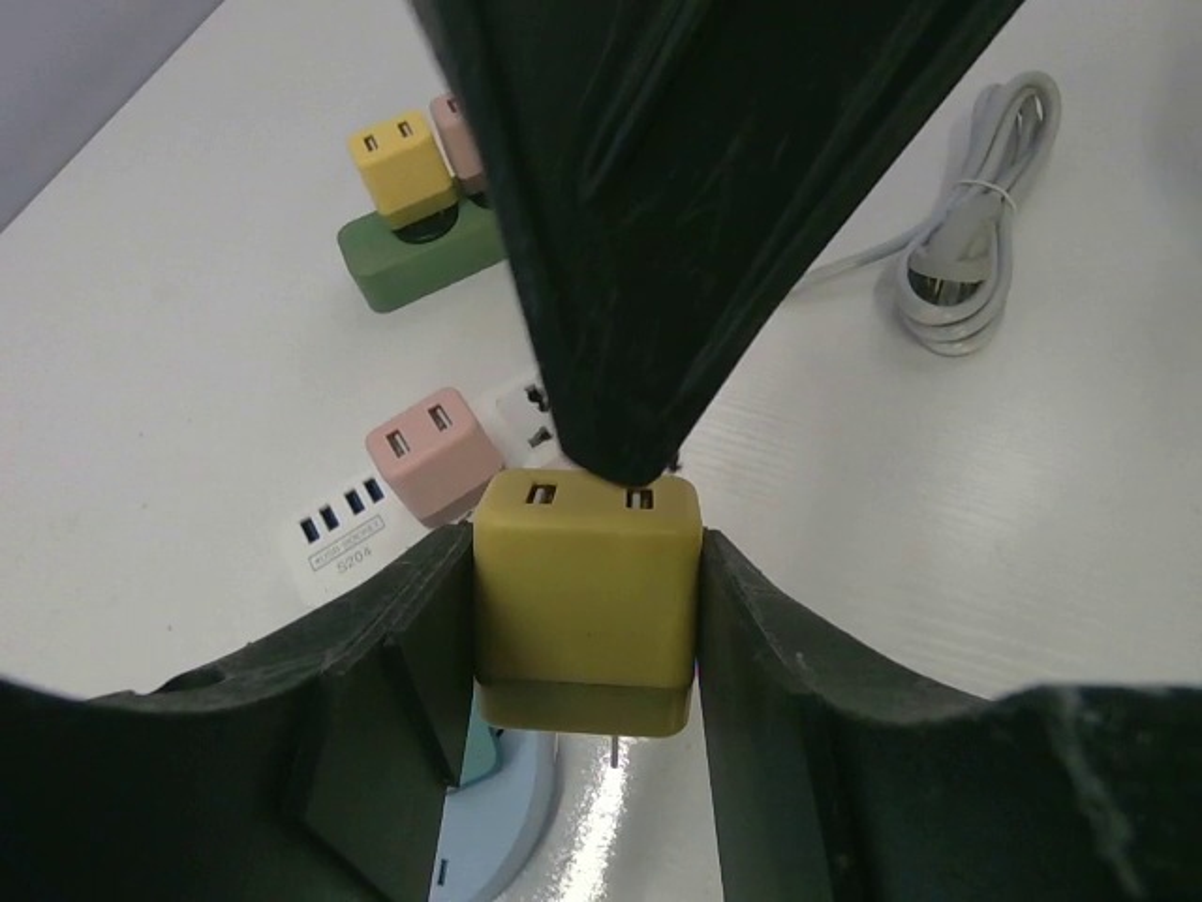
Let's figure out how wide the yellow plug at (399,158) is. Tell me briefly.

Roughly 3.9 cm.

